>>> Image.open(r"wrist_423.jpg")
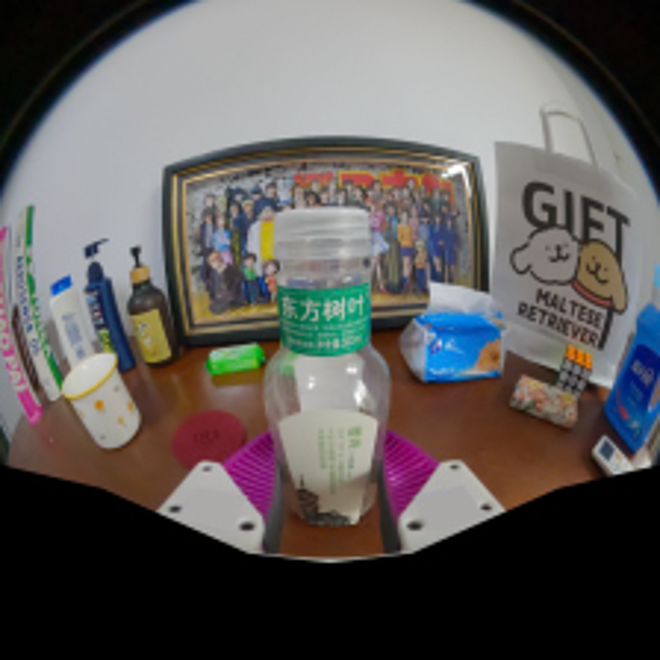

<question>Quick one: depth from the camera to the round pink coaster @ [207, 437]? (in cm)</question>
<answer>23.8 cm.</answer>
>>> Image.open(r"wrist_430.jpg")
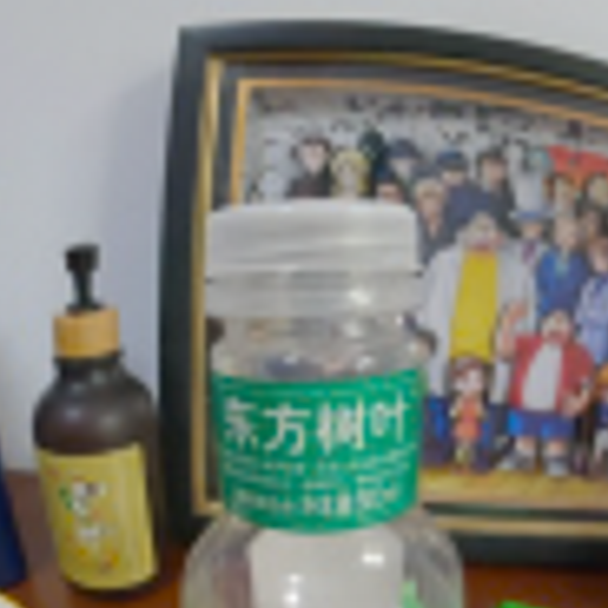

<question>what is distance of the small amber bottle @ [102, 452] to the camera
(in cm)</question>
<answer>28.1 cm.</answer>
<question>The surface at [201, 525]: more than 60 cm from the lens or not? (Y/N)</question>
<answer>N.</answer>
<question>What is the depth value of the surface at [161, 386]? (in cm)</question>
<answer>34.7 cm.</answer>
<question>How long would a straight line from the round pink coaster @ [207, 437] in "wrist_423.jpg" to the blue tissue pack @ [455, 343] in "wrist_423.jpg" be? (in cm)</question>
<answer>31.5 cm.</answer>
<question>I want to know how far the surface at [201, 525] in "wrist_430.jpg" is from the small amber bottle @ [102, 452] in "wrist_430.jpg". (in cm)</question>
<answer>10.4 cm.</answer>
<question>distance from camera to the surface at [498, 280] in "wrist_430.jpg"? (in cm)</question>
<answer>34.7 cm.</answer>
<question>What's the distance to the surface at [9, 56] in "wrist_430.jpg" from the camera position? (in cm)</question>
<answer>41.1 cm.</answer>
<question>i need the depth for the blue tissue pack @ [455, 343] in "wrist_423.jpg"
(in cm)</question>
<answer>30.2 cm.</answer>
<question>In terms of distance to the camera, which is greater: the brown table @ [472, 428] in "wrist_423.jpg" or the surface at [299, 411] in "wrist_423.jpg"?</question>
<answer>The brown table @ [472, 428] in "wrist_423.jpg".</answer>
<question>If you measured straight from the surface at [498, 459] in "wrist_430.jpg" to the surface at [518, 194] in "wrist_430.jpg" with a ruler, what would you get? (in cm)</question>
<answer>17.1 cm.</answer>
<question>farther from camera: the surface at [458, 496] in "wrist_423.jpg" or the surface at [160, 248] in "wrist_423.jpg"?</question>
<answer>The surface at [160, 248] in "wrist_423.jpg".</answer>
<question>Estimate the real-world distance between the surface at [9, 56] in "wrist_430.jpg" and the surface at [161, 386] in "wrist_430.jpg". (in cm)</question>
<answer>32.9 cm.</answer>
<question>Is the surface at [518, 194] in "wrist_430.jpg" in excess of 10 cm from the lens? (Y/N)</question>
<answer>Y.</answer>
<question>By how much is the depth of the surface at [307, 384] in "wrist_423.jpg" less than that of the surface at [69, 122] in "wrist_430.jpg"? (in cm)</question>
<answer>32.3 cm.</answer>
